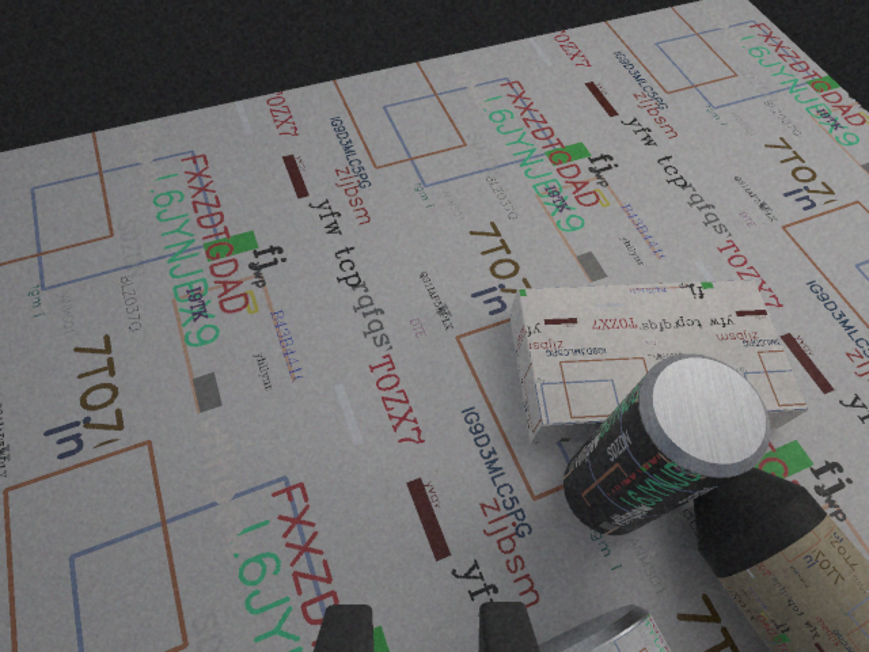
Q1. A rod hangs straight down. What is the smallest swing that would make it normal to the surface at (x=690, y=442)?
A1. 0 deg.

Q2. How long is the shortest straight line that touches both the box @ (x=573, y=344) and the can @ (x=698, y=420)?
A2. 0.5 cm.

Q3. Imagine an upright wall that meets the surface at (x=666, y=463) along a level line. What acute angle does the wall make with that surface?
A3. 1 deg.

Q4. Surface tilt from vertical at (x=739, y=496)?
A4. 50 deg.

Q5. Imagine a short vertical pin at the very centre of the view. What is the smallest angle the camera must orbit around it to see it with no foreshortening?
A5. 60 deg.

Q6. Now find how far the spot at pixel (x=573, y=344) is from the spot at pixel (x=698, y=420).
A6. 13.3 cm.

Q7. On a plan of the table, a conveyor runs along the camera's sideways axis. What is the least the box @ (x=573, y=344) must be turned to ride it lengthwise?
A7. 5 deg.

